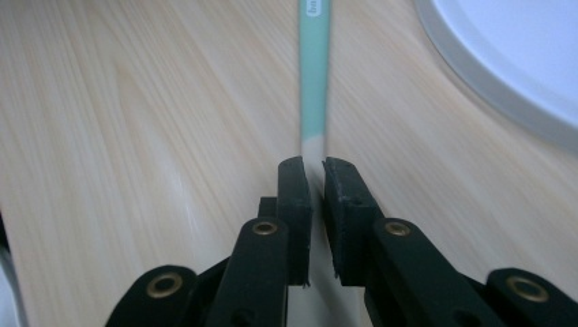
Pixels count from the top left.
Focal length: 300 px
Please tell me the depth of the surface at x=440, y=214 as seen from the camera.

approximately 11.1 cm

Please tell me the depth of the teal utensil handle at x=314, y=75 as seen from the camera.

approximately 13.4 cm

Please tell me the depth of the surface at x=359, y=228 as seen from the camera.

approximately 7.1 cm

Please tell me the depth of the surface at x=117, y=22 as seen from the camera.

approximately 15.3 cm

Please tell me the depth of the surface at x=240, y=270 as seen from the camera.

approximately 5.6 cm

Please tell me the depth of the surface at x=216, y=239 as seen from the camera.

approximately 11.3 cm

